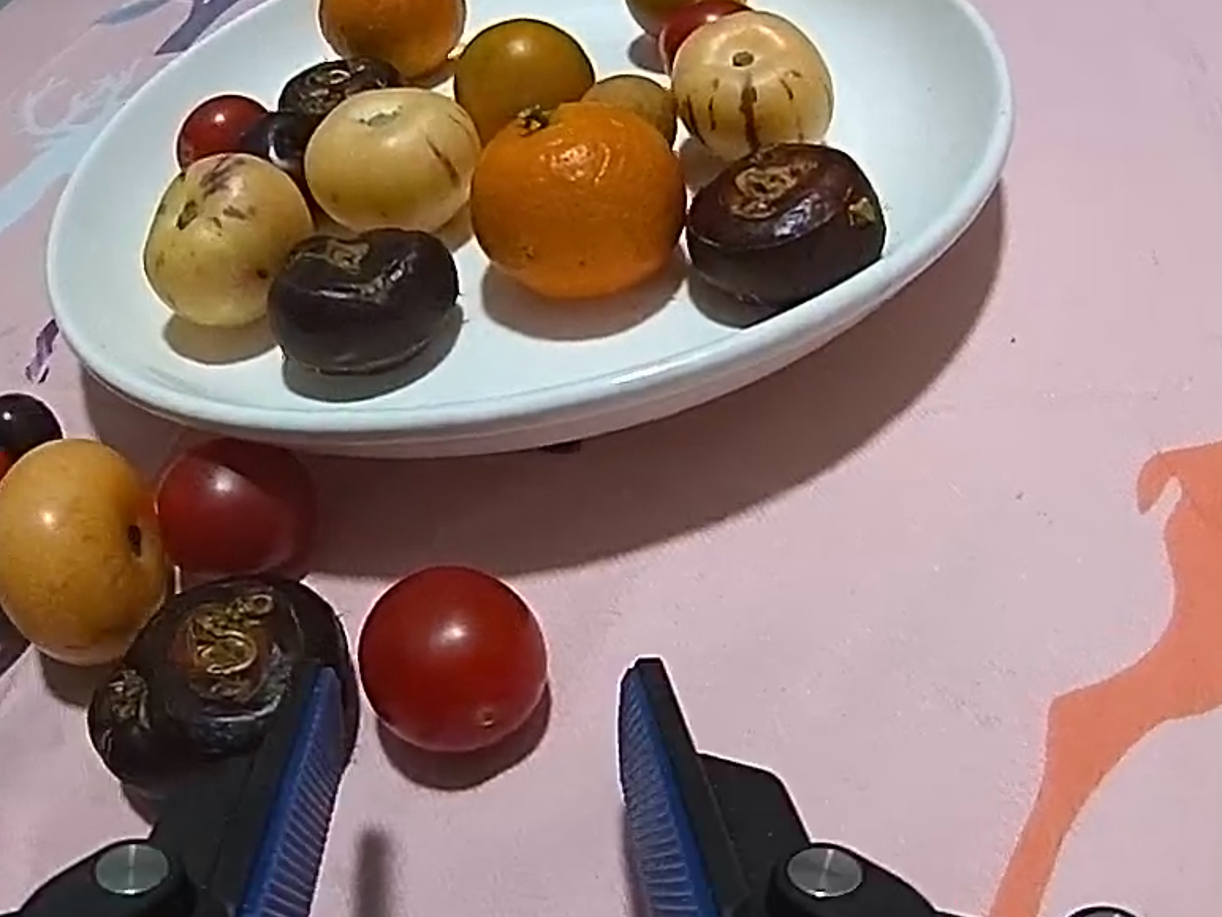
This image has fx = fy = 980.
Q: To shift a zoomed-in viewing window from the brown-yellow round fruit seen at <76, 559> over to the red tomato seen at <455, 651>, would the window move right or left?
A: right
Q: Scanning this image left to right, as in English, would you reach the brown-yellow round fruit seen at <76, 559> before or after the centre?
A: before
